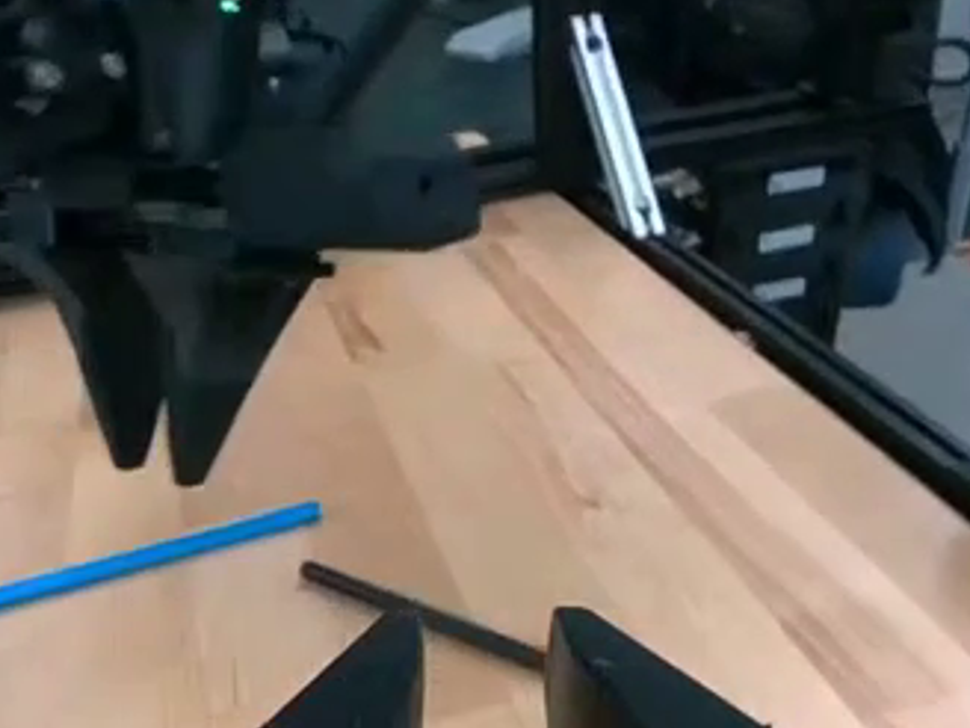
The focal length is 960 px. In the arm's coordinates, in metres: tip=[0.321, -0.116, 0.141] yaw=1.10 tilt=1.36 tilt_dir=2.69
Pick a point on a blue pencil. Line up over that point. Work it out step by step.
Blue pencil: pixel (102, 566)
Going straight down, the gripper lands: below the picture
Error right in the picture ~ -0.139 m
Error up in the picture ~ 0.211 m
Picture right, in the arm's axes = (cos(yaw), sin(yaw)) = (cos(1.10), sin(1.10)) = (0.454, 0.891)
Picture up, in the arm's axes = (-sin(yaw), cos(yaw)) = (-0.891, 0.454)
Move = error right * picture right + error up * picture up = -0.139 * (0.454, 0.891) + 0.211 * (-0.891, 0.454) = (-0.251, -0.028) m
Target = tip + move = (0.321, -0.116) + (-0.251, -0.028) = (0.070, -0.144) m
Length of the move = sqrt((-0.251)**2 + (-0.028)**2) = 0.253 m
Lined up before moving (within 0.02 m)? 0.253 >= 0.02, so no
